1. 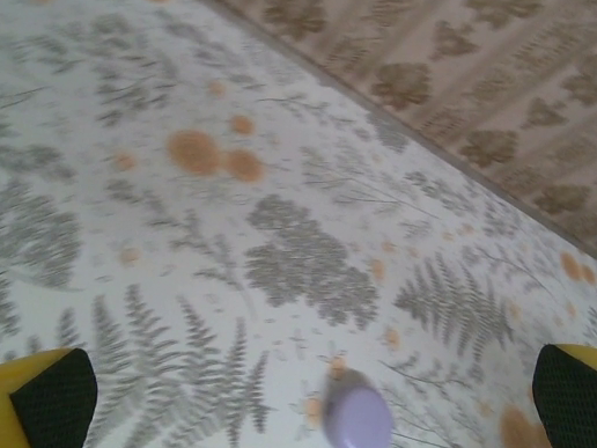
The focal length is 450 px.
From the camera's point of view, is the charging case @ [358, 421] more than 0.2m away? yes
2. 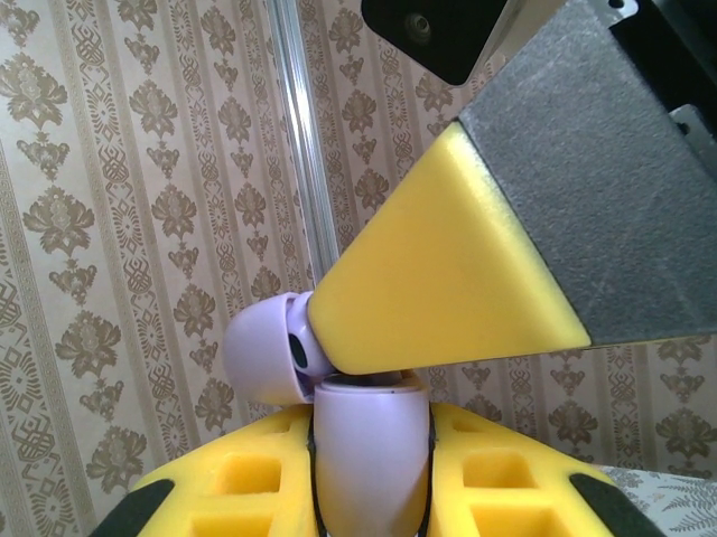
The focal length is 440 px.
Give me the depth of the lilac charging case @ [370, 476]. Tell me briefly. I'd say 0.066m.
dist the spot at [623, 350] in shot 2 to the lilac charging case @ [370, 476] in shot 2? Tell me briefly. Around 0.657m, point to point.
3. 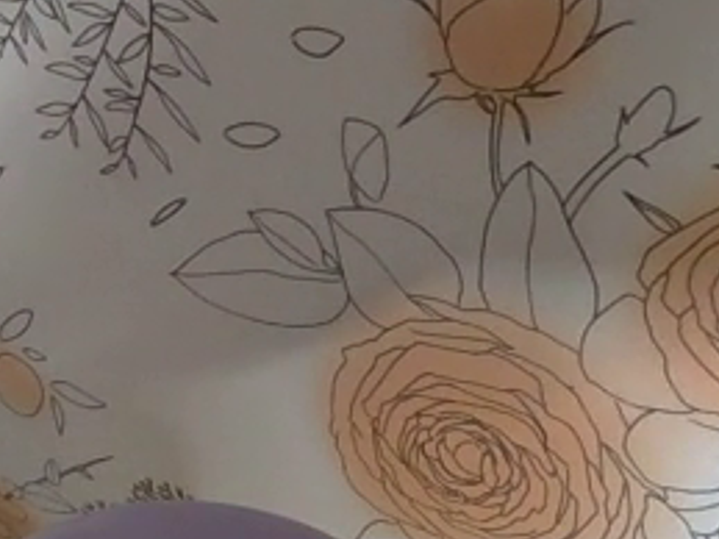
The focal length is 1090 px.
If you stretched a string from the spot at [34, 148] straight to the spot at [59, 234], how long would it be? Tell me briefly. It's about 0.013m.
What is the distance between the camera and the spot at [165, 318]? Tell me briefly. 0.151m from the camera.
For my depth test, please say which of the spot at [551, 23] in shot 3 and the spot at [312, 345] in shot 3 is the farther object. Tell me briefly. The spot at [312, 345] in shot 3.
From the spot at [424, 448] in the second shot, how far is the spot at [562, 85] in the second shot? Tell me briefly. They're about 0.058m apart.
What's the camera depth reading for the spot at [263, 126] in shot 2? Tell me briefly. 0.737m or so.
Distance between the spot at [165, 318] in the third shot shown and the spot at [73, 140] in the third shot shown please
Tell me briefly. That's roughly 0.028m.
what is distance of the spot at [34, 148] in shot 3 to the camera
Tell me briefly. Approximately 0.146m.
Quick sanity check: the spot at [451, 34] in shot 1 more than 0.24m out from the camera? yes
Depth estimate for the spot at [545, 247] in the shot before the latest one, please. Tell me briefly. Depth: 0.055m.
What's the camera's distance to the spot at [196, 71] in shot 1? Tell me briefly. The depth is 0.368m.
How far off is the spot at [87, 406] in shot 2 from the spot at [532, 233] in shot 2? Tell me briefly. Around 0.543m, point to point.
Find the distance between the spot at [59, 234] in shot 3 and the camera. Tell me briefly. Maybe 0.152m.
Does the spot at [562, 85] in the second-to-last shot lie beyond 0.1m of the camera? no
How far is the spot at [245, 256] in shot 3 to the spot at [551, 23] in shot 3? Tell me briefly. The distance is about 0.050m.
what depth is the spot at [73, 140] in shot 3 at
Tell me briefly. About 0.142m from the camera.
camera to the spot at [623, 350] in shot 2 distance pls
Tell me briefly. Somewhere near 0.606m.
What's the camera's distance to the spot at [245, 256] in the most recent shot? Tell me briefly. Around 0.139m.
